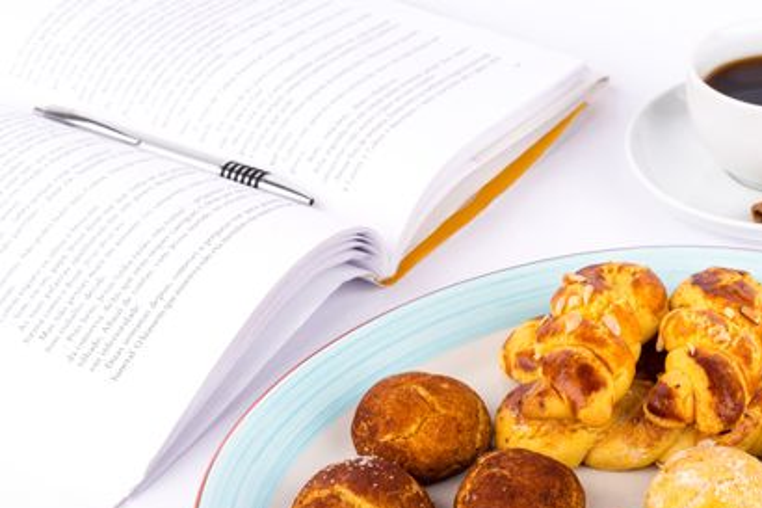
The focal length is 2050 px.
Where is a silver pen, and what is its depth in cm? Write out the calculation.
Position in the image: (183, 155)
Opposite edges: (38, 106), (313, 200)
Span in the image = √((313 - 38)² + (200 - 106)²) = 291 px
Actual span ≈ 13.7 cm
Depth = focal length × actual span / span in the image = 2050 × 13.7 / 291 = 96.5 cm
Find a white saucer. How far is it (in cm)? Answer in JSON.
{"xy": [731, 201], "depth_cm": 96.7}
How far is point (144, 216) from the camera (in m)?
0.93
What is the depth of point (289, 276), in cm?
89.2
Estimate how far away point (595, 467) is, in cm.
81.4
